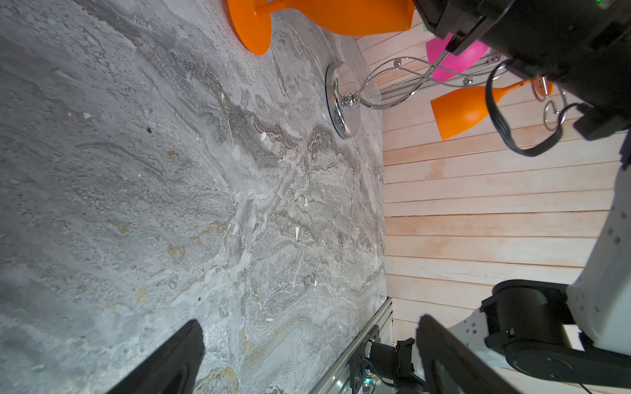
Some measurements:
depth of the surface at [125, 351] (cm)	14.6
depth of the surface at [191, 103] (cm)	19.4
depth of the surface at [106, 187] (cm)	14.2
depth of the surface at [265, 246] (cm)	26.3
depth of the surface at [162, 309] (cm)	16.7
